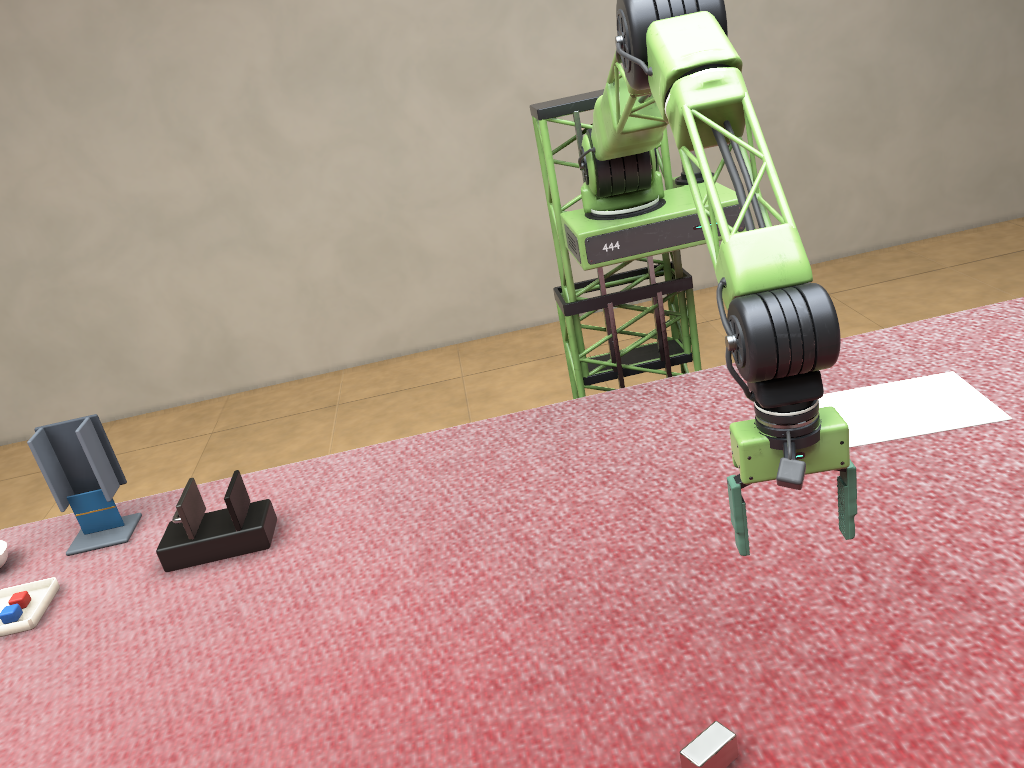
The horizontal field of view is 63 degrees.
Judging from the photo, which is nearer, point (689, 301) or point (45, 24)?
point (689, 301)

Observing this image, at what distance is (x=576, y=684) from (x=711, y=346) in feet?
9.37

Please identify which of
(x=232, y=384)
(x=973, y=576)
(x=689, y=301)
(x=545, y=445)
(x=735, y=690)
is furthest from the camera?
(x=232, y=384)

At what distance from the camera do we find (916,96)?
4.16m

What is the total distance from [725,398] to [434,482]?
59.7cm

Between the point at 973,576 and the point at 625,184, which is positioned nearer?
the point at 973,576

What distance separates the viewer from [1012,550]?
1121mm

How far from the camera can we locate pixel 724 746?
890 millimetres

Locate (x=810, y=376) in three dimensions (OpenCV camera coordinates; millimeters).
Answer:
(296, -7, 831)

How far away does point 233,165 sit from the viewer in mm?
3903

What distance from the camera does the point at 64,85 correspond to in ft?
12.10

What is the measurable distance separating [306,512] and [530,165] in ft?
9.36

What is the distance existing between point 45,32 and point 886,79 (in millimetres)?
3875

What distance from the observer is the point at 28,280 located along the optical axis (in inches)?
157.18

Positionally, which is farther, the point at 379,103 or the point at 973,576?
the point at 379,103

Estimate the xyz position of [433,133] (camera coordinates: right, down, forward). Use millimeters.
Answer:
(-370, -1182, 3955)

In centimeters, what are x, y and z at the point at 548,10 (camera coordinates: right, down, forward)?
(16.6, -169.6, 380.7)

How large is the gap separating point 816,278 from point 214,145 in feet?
9.81

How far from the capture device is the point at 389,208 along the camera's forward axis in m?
4.07

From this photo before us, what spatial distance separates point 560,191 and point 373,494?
2844 millimetres

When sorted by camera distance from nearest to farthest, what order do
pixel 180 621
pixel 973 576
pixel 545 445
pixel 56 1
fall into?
pixel 973 576 < pixel 180 621 < pixel 545 445 < pixel 56 1

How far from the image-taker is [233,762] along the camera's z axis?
104.4 cm

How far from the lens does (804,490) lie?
1334 mm
